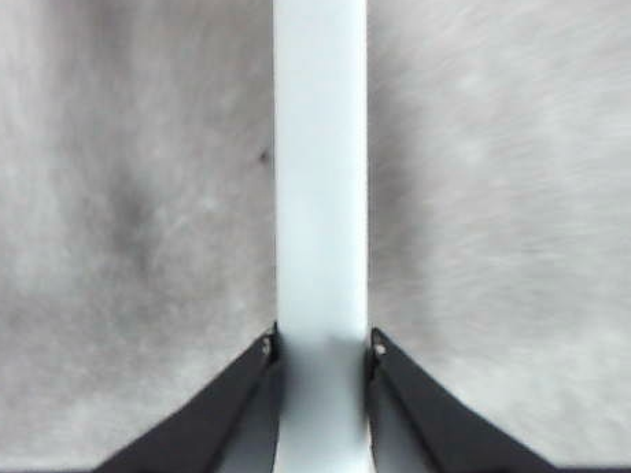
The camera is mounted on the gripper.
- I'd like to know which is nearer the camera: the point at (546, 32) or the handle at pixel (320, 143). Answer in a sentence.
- The nearer to the camera, of the point at (546, 32) and the handle at pixel (320, 143), is the handle at pixel (320, 143).
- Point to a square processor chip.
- I'd need a view that shows the square processor chip, and this one doesn't.
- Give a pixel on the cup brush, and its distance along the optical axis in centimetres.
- I don't see any cup brush in this image.
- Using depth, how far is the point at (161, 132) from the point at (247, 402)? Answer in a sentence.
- The point at (161, 132) and the point at (247, 402) sit about 10.8 cm from each other.
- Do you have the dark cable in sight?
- no
